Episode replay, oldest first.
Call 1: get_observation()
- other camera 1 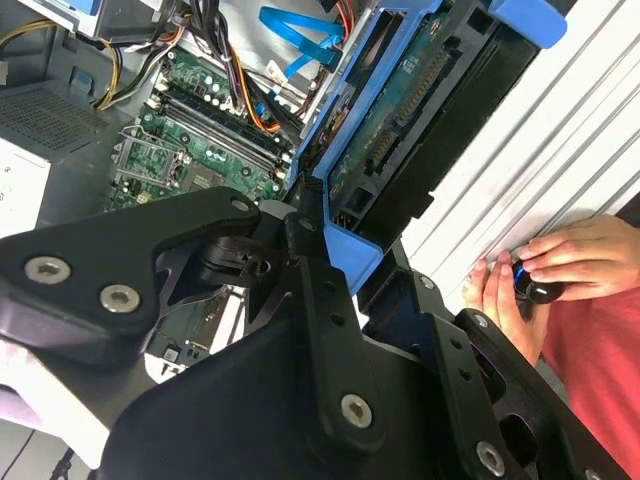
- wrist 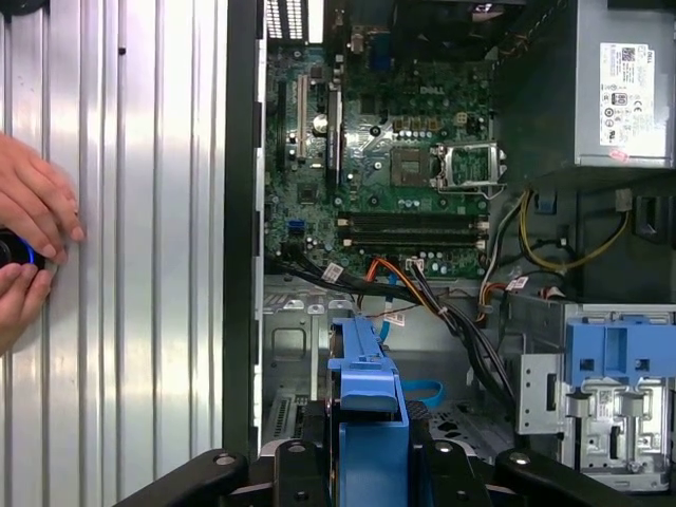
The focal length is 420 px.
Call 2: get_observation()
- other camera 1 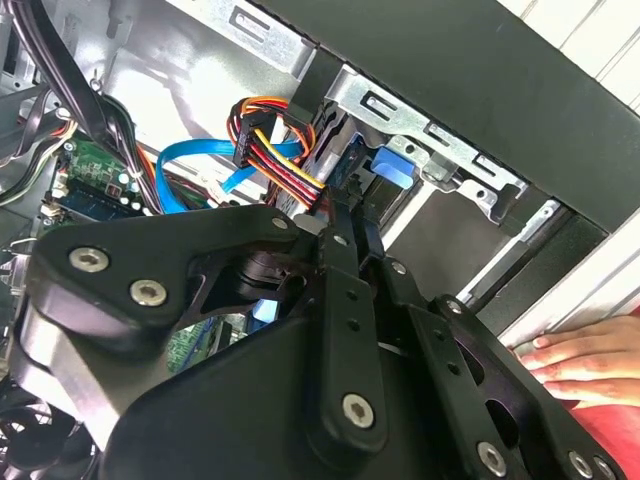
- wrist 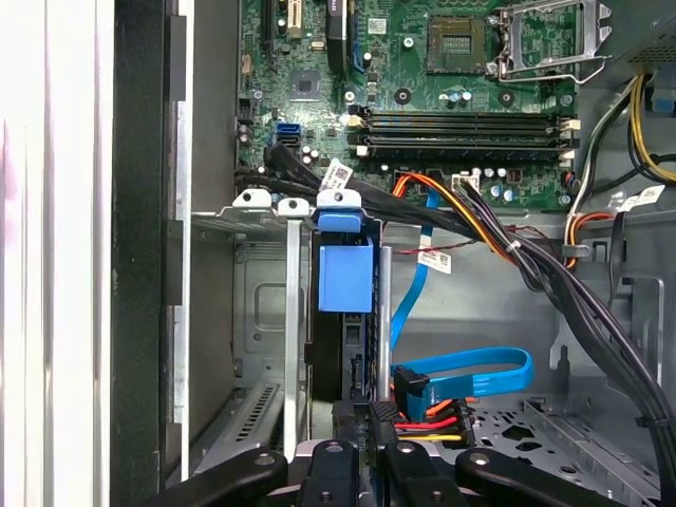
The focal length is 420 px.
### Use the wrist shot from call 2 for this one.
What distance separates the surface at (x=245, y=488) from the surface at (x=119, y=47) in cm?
~15.2 centimetres.

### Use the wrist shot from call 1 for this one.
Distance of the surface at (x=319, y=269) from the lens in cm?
~38.2 centimetres.

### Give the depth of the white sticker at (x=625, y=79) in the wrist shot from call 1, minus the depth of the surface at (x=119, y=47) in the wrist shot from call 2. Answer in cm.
16.5 centimetres.

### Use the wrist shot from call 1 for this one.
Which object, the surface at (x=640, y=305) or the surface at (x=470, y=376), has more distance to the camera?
The surface at (x=470, y=376).

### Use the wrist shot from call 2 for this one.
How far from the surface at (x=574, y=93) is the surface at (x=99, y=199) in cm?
~37.0 centimetres.

